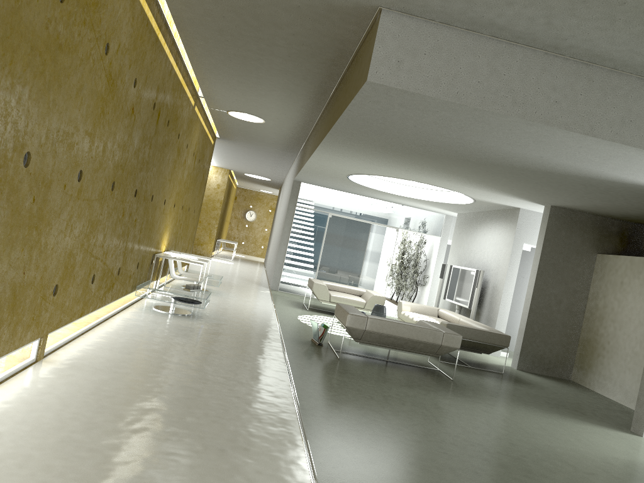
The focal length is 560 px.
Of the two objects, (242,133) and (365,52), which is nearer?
(365,52)

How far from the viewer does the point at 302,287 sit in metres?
13.6

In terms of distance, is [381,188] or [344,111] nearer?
[344,111]

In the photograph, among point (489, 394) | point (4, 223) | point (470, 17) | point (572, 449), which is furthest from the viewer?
point (489, 394)

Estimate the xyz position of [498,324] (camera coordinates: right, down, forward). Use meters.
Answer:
(3.16, 1.48, 10.00)

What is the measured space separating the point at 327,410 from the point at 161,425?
4.96 feet

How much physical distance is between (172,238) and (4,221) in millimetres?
6698

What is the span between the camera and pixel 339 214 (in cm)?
1359

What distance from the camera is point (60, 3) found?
330 cm

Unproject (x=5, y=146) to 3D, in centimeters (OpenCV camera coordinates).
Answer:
(-170, -51, 301)

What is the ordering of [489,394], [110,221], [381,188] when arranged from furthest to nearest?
[381,188] → [489,394] → [110,221]

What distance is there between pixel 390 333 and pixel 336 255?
687 cm

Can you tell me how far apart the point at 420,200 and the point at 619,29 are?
8195mm

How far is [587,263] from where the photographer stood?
9069 millimetres

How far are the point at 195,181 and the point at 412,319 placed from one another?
5153 millimetres

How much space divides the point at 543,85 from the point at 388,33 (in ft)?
4.54

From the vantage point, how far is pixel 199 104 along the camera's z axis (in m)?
9.59

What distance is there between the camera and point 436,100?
469 cm

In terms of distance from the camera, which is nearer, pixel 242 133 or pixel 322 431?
pixel 322 431

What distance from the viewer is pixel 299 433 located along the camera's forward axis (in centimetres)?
389

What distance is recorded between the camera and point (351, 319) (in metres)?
6.75

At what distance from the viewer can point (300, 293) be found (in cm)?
1357

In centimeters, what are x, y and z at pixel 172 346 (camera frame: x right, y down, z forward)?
(-150, 106, 562)
